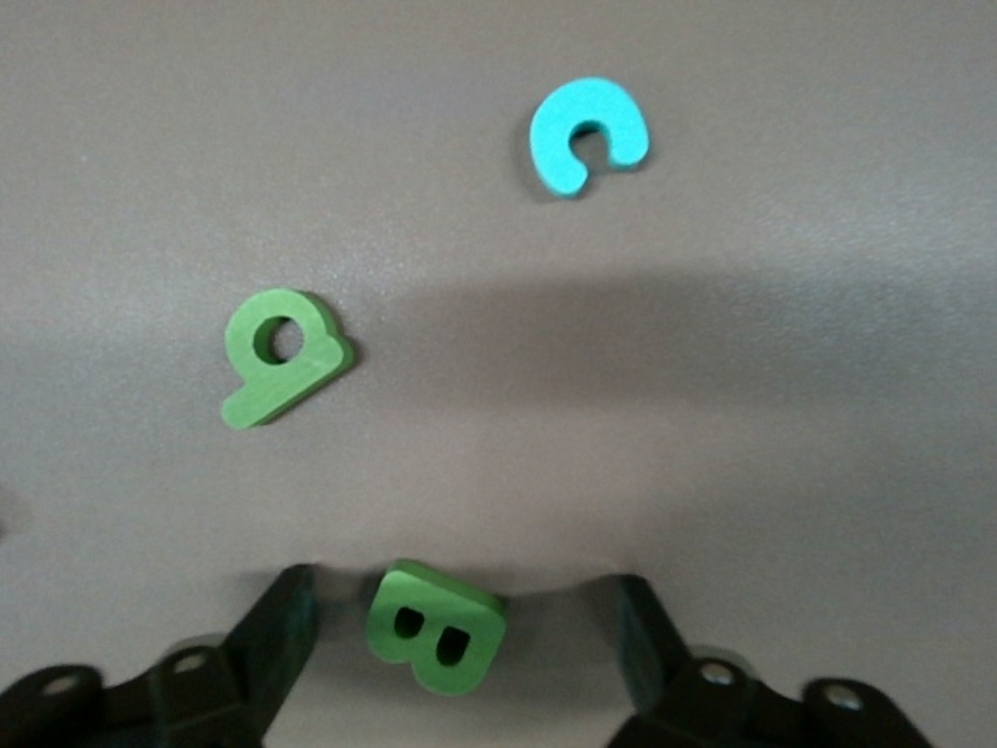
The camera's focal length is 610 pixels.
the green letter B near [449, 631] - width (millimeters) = 30
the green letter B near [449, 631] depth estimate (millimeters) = 144
